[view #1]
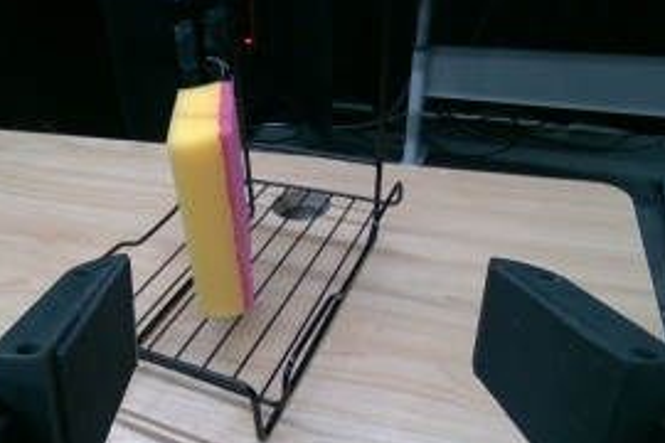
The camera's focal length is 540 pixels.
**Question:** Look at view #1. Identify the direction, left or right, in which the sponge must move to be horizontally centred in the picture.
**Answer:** right

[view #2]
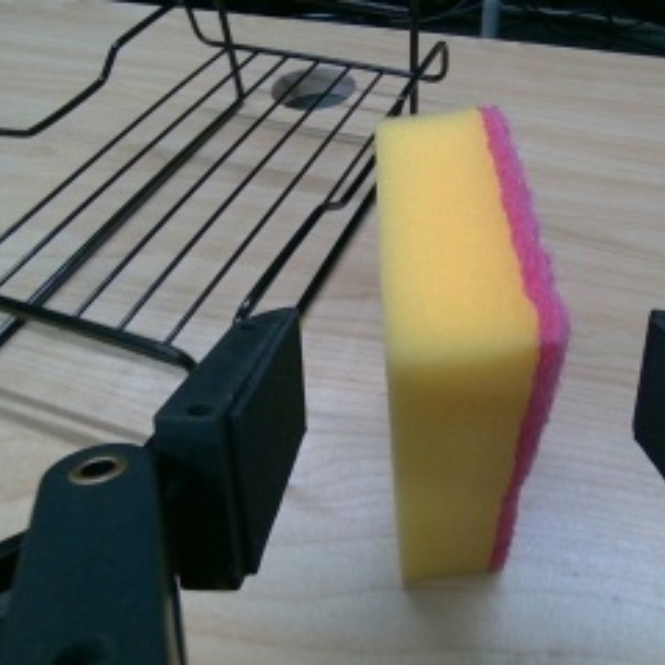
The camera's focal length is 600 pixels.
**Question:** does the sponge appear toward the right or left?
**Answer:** right

